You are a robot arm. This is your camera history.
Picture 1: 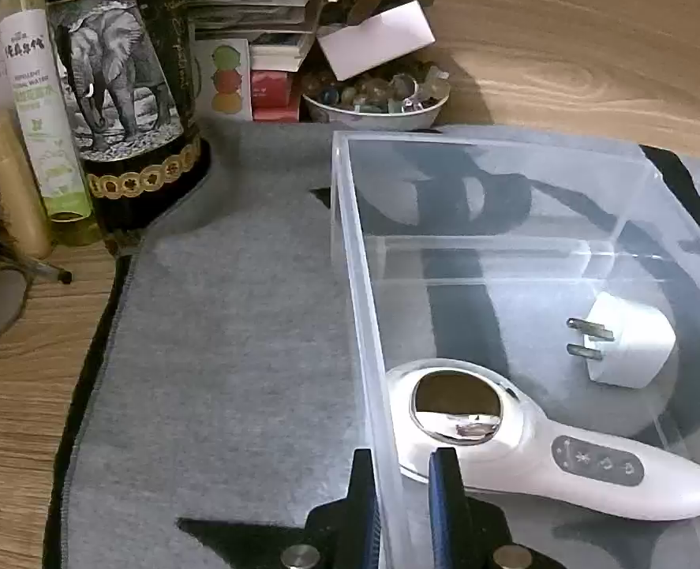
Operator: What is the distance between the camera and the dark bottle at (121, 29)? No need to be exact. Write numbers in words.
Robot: One hundred seventy-two millimetres
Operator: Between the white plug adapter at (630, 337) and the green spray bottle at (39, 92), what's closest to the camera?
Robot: The white plug adapter
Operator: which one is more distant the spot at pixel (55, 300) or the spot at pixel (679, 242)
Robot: The spot at pixel (55, 300)
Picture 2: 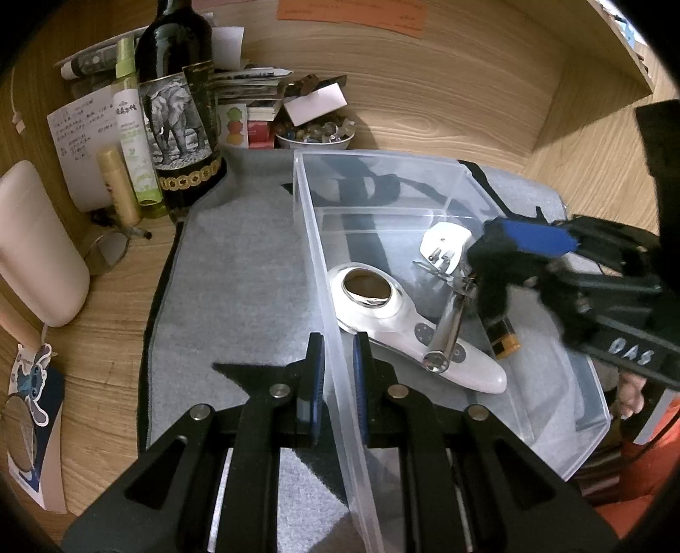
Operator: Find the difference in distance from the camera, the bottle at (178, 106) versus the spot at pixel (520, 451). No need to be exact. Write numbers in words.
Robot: Ninety-eight millimetres
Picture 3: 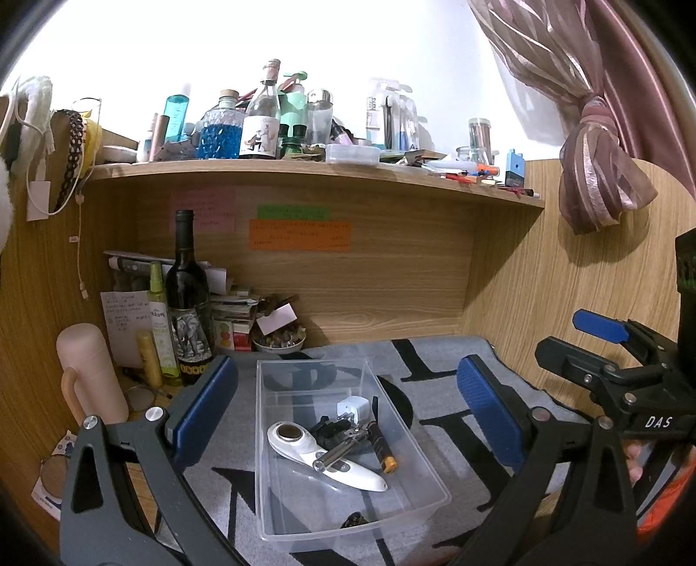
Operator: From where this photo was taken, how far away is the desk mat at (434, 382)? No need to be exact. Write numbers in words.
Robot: Four hundred forty-nine millimetres
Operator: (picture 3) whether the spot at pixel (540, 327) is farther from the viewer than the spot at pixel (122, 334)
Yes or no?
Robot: Yes
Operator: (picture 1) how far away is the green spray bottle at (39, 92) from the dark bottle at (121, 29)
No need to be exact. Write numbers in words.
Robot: Eighty-two millimetres
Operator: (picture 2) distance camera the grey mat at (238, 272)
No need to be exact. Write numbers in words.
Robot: One hundred ninety-eight millimetres
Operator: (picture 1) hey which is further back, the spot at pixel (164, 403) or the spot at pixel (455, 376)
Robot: The spot at pixel (164, 403)
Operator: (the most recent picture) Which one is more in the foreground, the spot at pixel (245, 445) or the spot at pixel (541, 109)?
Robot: The spot at pixel (245, 445)
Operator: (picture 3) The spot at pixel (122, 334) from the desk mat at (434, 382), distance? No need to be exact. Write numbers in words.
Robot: Five hundred sixty-six millimetres
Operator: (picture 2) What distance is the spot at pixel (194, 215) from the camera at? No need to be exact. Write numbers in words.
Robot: Two hundred eight millimetres
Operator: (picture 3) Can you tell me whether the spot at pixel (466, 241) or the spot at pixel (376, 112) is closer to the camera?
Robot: The spot at pixel (376, 112)
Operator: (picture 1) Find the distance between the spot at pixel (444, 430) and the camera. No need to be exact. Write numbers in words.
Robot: One hundred forty-four millimetres
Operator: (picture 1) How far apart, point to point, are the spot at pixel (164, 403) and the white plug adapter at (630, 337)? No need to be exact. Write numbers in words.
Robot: Two hundred one millimetres
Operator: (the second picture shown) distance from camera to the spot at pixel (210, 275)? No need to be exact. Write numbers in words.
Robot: One hundred ninety-three millimetres
